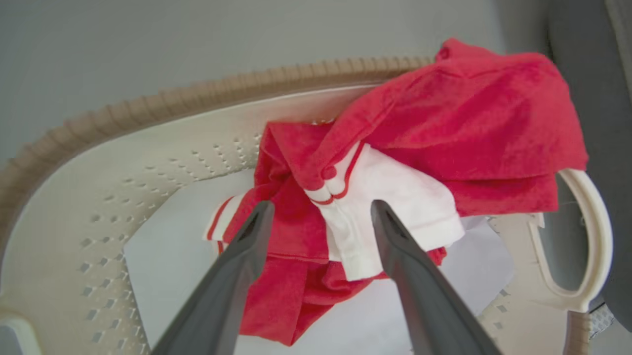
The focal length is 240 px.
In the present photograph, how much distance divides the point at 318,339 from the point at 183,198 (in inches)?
6.34

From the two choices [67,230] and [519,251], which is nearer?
[67,230]

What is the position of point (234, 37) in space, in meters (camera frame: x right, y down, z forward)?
(-0.086, -0.160, 0.253)

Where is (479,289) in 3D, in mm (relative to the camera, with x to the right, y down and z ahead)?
(135, 84, 193)

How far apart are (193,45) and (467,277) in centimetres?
33.9

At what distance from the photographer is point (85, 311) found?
132 millimetres

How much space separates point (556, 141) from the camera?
12.0cm

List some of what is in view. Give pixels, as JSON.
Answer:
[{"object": "pale liner", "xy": [168, 257]}, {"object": "handle", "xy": [587, 237]}, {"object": "clothing", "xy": [445, 123]}, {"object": "basket", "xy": [148, 148]}]

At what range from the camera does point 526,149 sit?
0.12m

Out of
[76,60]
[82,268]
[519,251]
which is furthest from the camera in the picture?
[76,60]

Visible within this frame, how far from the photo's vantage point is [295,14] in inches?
10.74

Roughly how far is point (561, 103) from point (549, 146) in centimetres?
2.2

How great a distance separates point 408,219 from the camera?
0.459 feet

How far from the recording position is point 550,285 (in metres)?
0.16

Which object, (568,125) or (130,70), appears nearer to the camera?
(568,125)

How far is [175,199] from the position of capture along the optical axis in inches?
7.17

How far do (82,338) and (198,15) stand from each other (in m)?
0.29

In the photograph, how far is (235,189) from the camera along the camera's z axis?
0.19 metres
